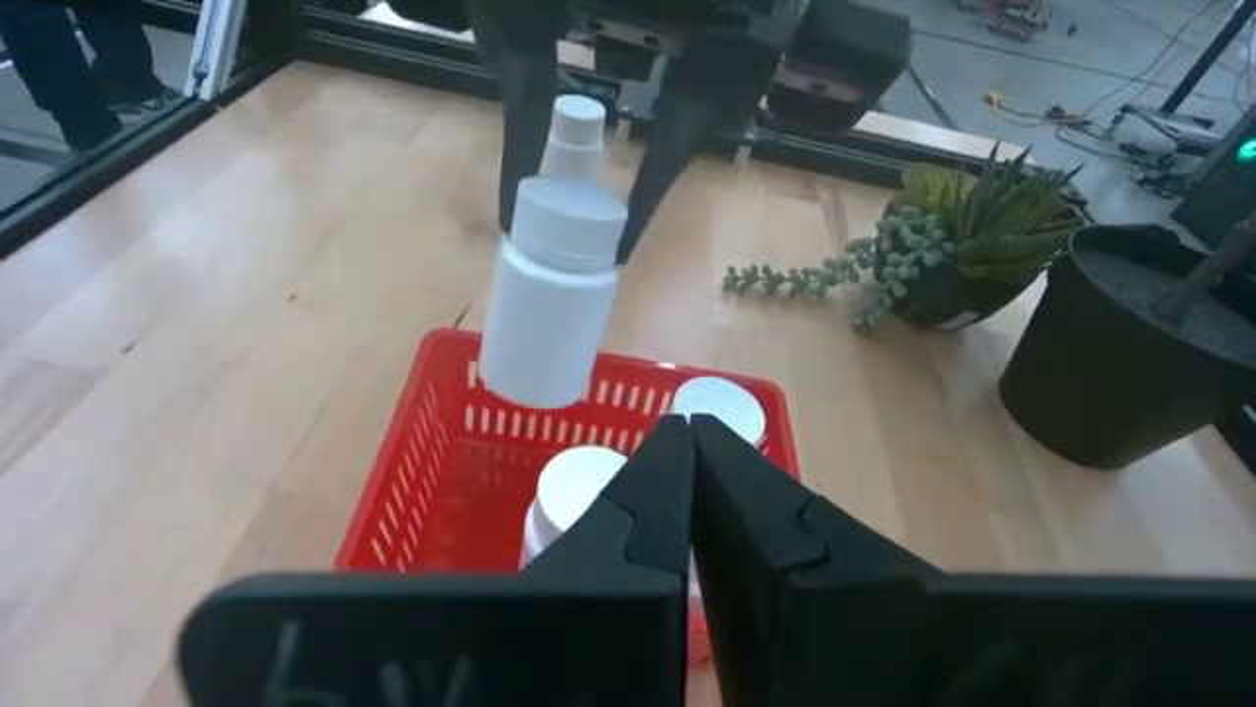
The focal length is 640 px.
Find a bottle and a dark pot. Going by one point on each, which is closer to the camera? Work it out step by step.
Bottle: pixel (556, 275), depth ≈ 20.0 cm
Dark pot: pixel (1109, 385), depth ≈ 32.3 cm
Compare the depths: 20.0 < 32.3
Answer: bottle
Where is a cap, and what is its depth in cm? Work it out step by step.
Position in the image: (570, 215)
Opposite edges: (515, 217), (620, 232)
Span in pixels = sqrt((620 - 515)^2 + (232 - 217)^2) = 106 px
True span ≈ 3.3 cm
Distance = focal length * true span / span in pixels = 640 * 3.3 / 106 = 19.9 cm
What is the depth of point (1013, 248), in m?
0.36
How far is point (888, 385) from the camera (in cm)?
38.2
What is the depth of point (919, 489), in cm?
32.7
